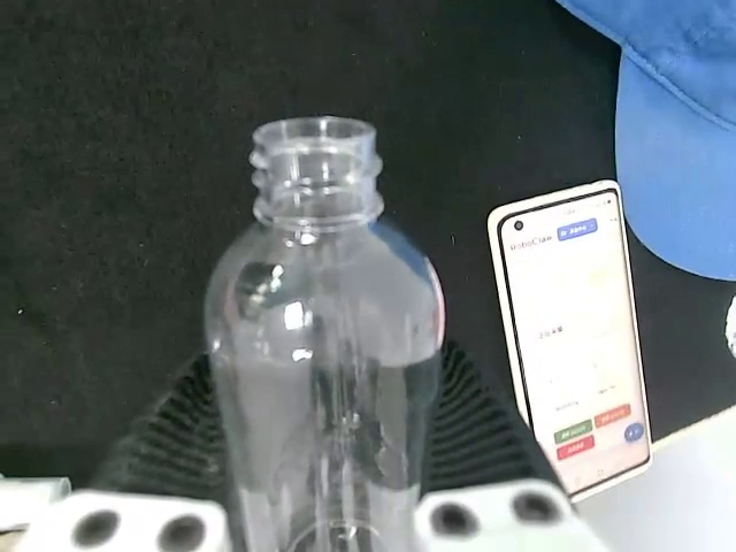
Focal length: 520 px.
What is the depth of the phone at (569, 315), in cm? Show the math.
Real size ≈ 15.8 cm
Edge pixels: (551, 193), (596, 492)
Size in pixels = √((596 − 551)² + (492 − 193)²) = 302 px
Depth = focal length × real size ÷ size in pixels = 520 × 15.8 ÷ 302 = 27.2 cm
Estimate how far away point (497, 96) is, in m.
0.240
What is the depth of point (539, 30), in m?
0.242
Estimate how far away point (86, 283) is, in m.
0.201
